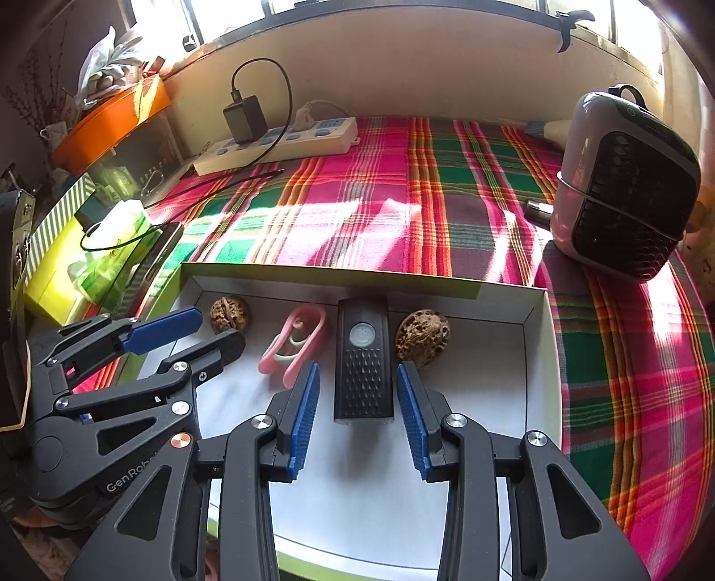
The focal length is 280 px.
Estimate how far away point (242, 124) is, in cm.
30.3
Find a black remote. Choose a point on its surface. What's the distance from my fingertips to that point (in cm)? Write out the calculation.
Where the fingertips would meet: at (357, 375), depth: about 12.9 cm
Black remote: at (363, 366), depth: about 12.5 cm
Ahead = object depth - fingertip depth = 12.5 - 12.9 = -0.4 cm
Right of the fingertips: about 0.3 cm
Down from the fingertips: about -0.6 cm
Straight-line distance = sqrt(ahead^2 + right^2 + down^2) = sqrt((-0.4)^2 + 0.3^2 + (-0.6)^2) = 0.8 cm
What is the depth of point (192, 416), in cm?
7.9
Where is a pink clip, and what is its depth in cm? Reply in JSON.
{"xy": [296, 344], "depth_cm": 14.6}
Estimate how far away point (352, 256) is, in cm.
19.7
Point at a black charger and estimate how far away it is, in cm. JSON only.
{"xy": [246, 120], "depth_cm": 29.9}
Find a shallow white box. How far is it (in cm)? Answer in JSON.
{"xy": [531, 357], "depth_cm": 12.5}
